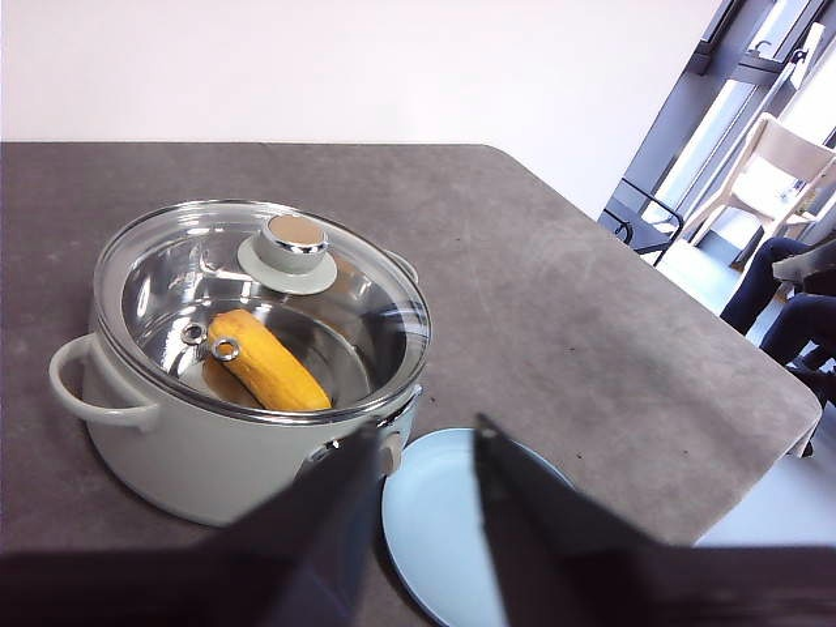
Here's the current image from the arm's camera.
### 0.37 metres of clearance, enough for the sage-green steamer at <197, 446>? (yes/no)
yes

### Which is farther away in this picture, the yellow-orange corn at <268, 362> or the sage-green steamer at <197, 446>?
the yellow-orange corn

